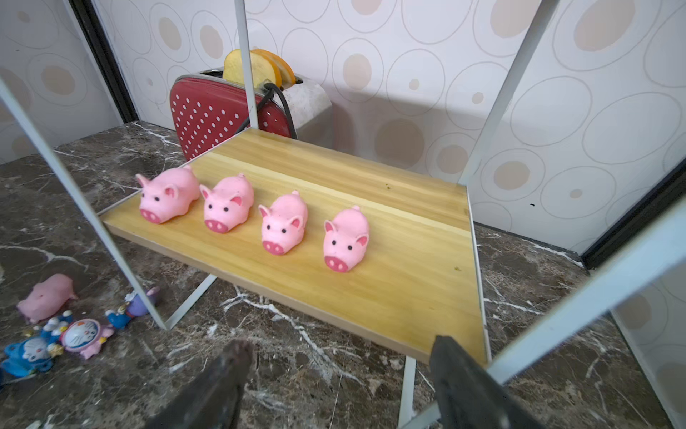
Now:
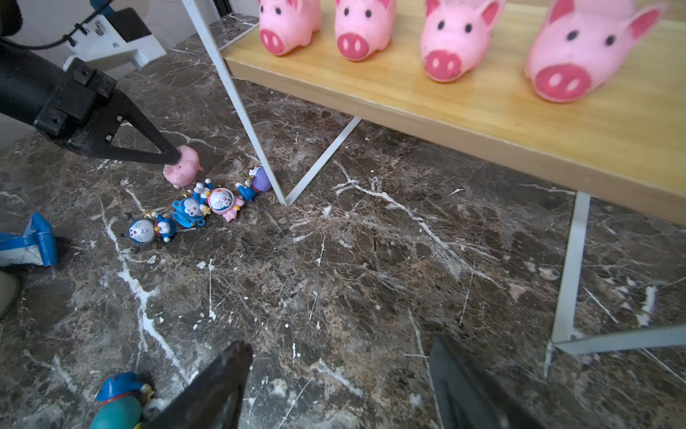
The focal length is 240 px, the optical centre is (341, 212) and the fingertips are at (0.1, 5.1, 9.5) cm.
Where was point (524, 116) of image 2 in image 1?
[319, 282]
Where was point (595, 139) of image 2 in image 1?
[352, 298]
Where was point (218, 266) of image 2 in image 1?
[59, 424]
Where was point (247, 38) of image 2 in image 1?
[130, 202]
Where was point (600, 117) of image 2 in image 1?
[359, 282]
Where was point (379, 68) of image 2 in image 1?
[237, 239]
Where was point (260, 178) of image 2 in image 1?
[136, 303]
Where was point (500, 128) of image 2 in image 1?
[304, 293]
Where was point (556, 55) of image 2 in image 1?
[330, 251]
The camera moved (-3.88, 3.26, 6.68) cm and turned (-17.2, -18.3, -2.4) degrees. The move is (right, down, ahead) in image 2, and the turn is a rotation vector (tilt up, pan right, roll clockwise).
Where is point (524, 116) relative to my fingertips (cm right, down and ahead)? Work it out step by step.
In image 1: (319, 282)
Lens distortion: small
With the camera's turn undone = (319, 282) rotated by (17.2, 18.3, 2.4) degrees = (395, 209)
Parallax in x = 395 - 524 = -129 px
Pixels from centre = 395 - 341 = 54 px
Depth = (focal length * move right - pixels from centre * move ahead) / parallax = (240 * (-3.88) - 54 * 6.68) / (-129) = (-931.2 - 360.72) / (-129) = -1291.92 / (-129) = 10.0 cm
Right of the camera ~ 7.6 cm
Down from the camera ~ -3.7 cm
From the fingertips = (right, down, depth) - fingertips = (7.6, -3.7, 10.0) - (0.1, 5.1, 9.5) = (7.5, -8.8, 0.5) cm
Between the fingers? no
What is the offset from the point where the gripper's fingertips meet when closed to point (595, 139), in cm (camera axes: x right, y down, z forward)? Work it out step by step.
In image 1: (352, 298)
Lens distortion: small
With the camera's turn undone = (352, 298) rotated by (17.2, 18.3, 2.4) degrees = (428, 227)
Parallax in x = 428 - 595 = -167 px
Pixels from centre = 428 - 341 = 87 px
Depth = (focal length * move right - pixels from centre * move ahead) / parallax = (240 * (-3.88) - 87 * 6.68) / (-167) = (-931.2 - 581.16) / (-167) = -1512.36 / (-167) = 9.1 cm
Right of the camera ~ 9.7 cm
Down from the camera ~ -2.6 cm
From the fingertips = (right, down, depth) - fingertips = (9.7, -2.6, 9.1) - (0.1, 5.1, 9.5) = (9.6, -7.7, -0.4) cm
Between the fingers? no
